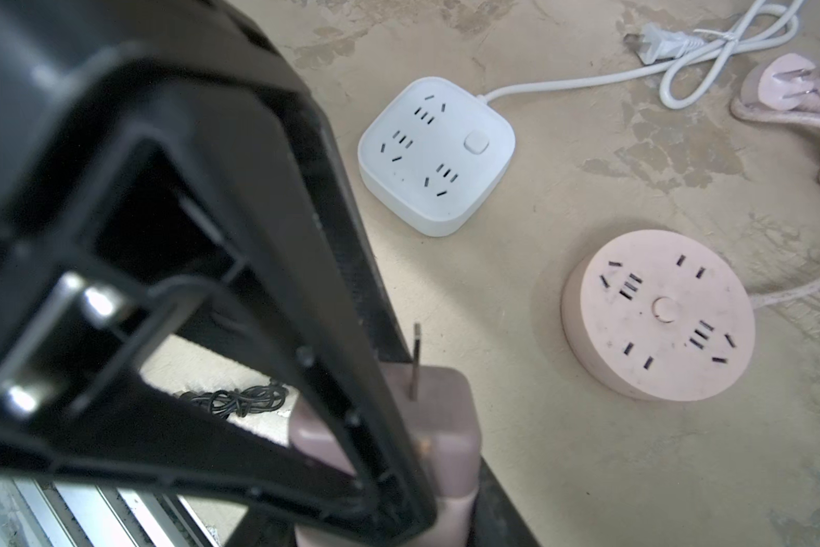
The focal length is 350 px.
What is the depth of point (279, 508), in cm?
6.7
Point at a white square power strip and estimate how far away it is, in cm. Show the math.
Pixel: (436, 148)
Endpoints: (382, 112), (487, 196)
Size in pixels = sqrt((487 - 382)**2 + (196 - 112)**2) = 134 px
Physical size ~ 10.0 cm
Distance from the camera = focal length * physical size / size in pixels = 350 * 10.0 / 134 = 26.1 cm
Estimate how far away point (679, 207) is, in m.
0.263
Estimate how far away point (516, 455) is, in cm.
22.8
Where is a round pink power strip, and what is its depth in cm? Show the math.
Pixel: (658, 313)
Endpoints: (658, 230), (658, 399)
Size in pixels = 399 - 230 = 169 px
Physical size ~ 10.0 cm
Distance from the camera = focal length * physical size / size in pixels = 350 * 10.0 / 169 = 20.7 cm
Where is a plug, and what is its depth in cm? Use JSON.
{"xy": [779, 83], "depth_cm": 25.3}
